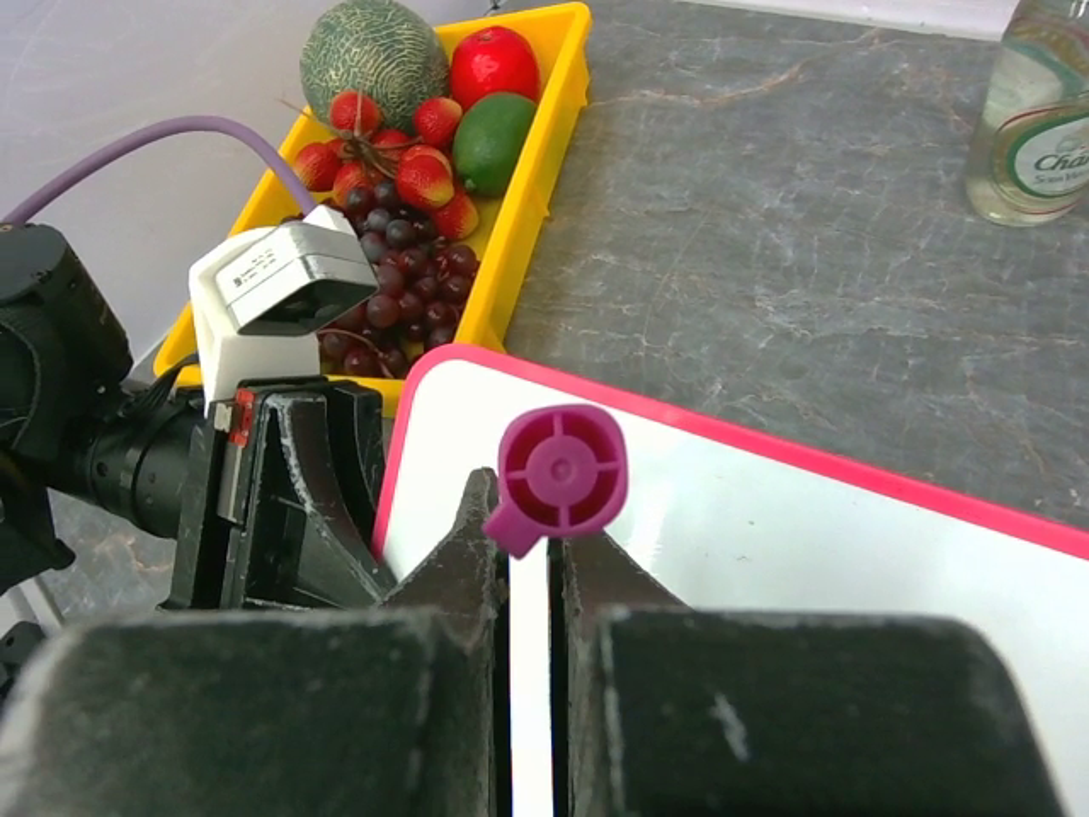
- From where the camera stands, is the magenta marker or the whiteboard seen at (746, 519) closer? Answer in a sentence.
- The magenta marker is closer to the camera.
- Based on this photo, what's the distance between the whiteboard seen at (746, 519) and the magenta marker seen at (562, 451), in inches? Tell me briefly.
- Roughly 4 inches.
